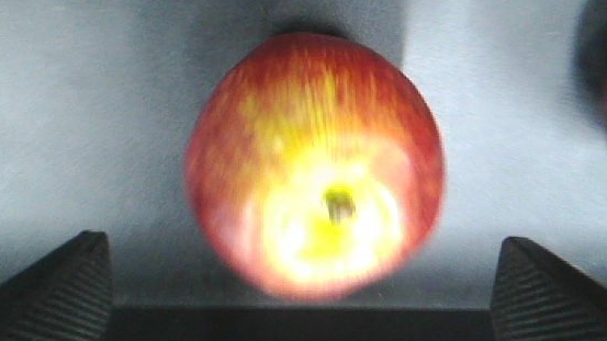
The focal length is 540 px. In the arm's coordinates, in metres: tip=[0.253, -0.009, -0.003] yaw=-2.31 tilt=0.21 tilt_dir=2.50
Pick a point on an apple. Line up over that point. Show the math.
Apple: at (314, 168)
Where the gripper would land: (313, 229)
Gap right in the image ≈ 0.001 m
Gap up in the image ≈ 0.016 m
Image right, in the arm's axes = (cos(yaw), sin(yaw)) = (cos(-2.31), sin(-2.31)) = (-0.674, -0.739)
Image up, in the arm's axes = (-sin(yaw), cos(yaw)) = (0.739, -0.674)
Move = gap right * image right + gap up * image up = 0.001 * (-0.674, -0.739) + 0.016 * (0.739, -0.674) = (0.011, -0.012) m
Goal = tip + move = (0.253, -0.009) + (0.011, -0.012) = (0.264, -0.021) m
Distance to move = sqrt(0.011^2 + (-0.012)^2) = 0.016 m
Lined up before the move (within 0.02 m)? 0.016 < 0.02, so yes
